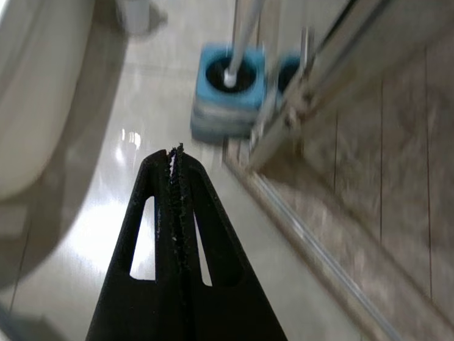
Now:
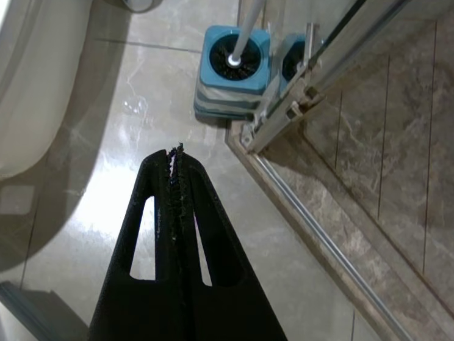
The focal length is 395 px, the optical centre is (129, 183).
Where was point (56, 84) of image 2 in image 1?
[53, 103]
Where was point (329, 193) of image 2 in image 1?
[329, 212]
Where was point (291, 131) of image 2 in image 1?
[289, 150]
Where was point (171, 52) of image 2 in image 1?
[167, 75]
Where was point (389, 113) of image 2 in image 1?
[385, 134]
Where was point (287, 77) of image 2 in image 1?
[283, 90]
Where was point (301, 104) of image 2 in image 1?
[299, 113]
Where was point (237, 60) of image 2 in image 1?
[233, 74]
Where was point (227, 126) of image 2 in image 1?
[224, 145]
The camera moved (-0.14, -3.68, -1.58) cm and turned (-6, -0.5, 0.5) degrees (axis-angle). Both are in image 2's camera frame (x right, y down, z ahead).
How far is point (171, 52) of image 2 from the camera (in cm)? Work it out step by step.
Same point in image 1: (167, 75)
Lens distortion: small
Corrected for the turn = (167, 75) rotated by (6, 0.5, -0.5) degrees = (171, 29)
Disparity in y = 29 - 52 = -23 px
Pixels from centre = 29 - 183 = -154 px
Depth = (focal length * move down - pixels from centre * move ahead) / disparity = (395 * (-3.68) - (-154) * (-1.58)) / (-23) = (-1453.6 - 243.32) / (-23) = -1696.92 / (-23) = 73.8 cm
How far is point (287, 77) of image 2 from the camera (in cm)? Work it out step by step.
Same point in image 1: (283, 90)
Lens distortion: small
Corrected for the turn = (283, 90) rotated by (6, 0.5, -0.5) degrees = (291, 43)
Disparity in y = 43 - 77 = -34 px
Pixels from centre = 43 - 183 = -140 px
Depth = (focal length * move down - pixels from centre * move ahead) / disparity = (395 * (-3.68) - (-140) * (-1.58)) / (-34) = (-1453.6 - 221.2) / (-34) = -1674.8 / (-34) = 49.3 cm
